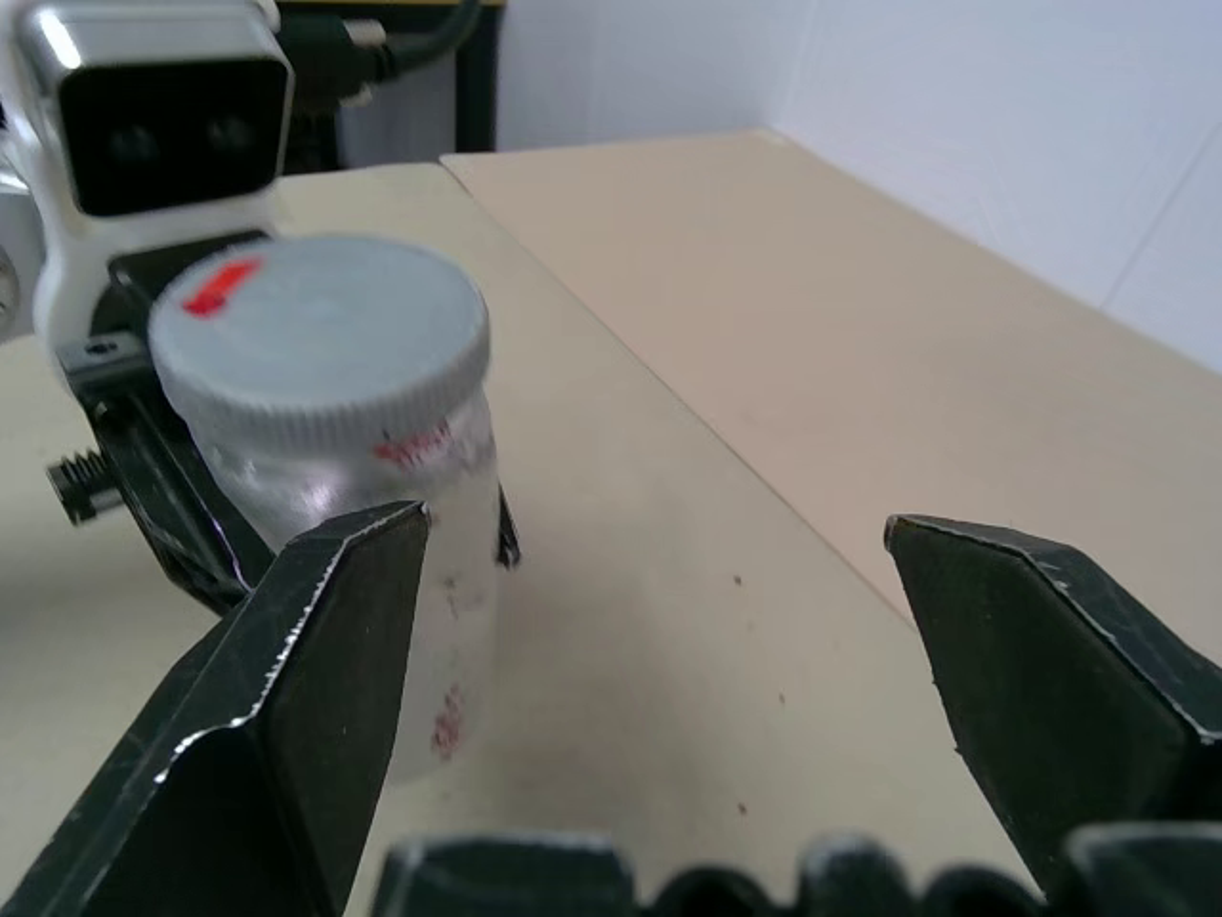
What's the actual width across the round grey ribbed lid at (325, 342), in inches? Answer in a sentence.
I'd put it at 1.9 in.
